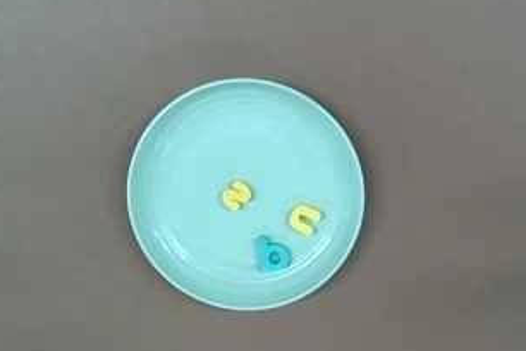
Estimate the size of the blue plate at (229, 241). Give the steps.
Actual span ≈ 19.8 cm
Opposite edges: (128, 194), (363, 194)
Span in the image = 363 − 128 = 235 px
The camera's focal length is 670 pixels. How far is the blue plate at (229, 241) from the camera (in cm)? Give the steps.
Depth = focal length × actual span ÷ span in the image = 670 × 19.8 ÷ 235 = 56.5 cm
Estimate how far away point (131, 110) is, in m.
0.569
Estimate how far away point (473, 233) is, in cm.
59.3
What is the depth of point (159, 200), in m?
0.573
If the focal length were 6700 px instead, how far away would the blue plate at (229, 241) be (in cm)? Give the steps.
Depth = focal length × actual span ÷ span in the image = 6700 × 19.8 ÷ 235 = 564.5 cm
